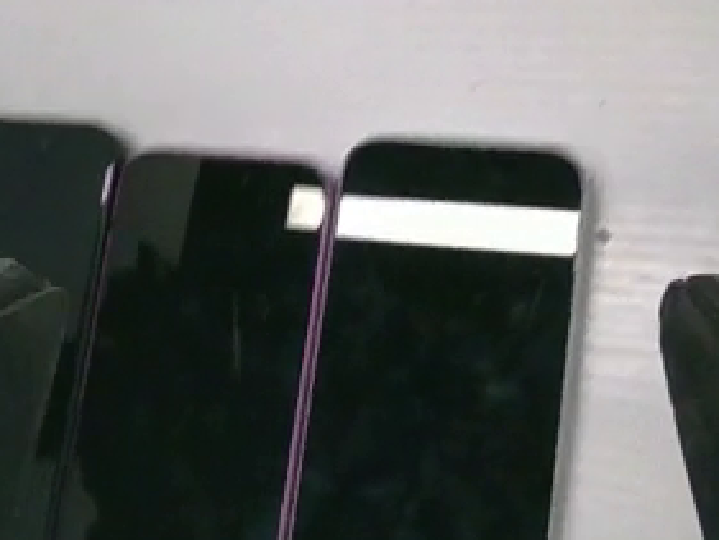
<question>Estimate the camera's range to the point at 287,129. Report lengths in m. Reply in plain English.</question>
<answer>The distance from the camera to the point at 287,129 is 0.331 metres.</answer>
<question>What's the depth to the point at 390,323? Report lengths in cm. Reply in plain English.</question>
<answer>Seen from the camera, the point at 390,323 lies at a depth of 30.5 centimetres.</answer>
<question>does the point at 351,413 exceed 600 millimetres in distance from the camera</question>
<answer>No.</answer>
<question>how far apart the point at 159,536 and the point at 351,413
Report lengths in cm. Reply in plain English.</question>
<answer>The Euclidean distance from the point at 159,536 to the point at 351,413 measures 6.5 centimetres.</answer>
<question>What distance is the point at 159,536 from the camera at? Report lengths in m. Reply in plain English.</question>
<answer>From the viewpoint of this photo, the point at 159,536 is 0.317 metres away.</answer>
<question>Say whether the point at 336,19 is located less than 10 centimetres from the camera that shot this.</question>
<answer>No.</answer>
